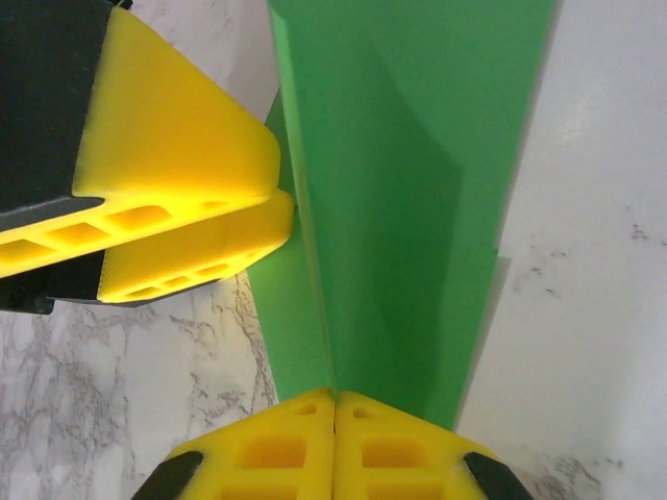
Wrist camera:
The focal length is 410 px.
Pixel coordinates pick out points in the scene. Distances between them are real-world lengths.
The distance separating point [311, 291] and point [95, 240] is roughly 2.3 inches.
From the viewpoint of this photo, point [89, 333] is 7.6 inches away.
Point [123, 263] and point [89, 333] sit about 3.8 inches from each other.
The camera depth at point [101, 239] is 3.1 inches.
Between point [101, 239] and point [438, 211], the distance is 3.0 inches.
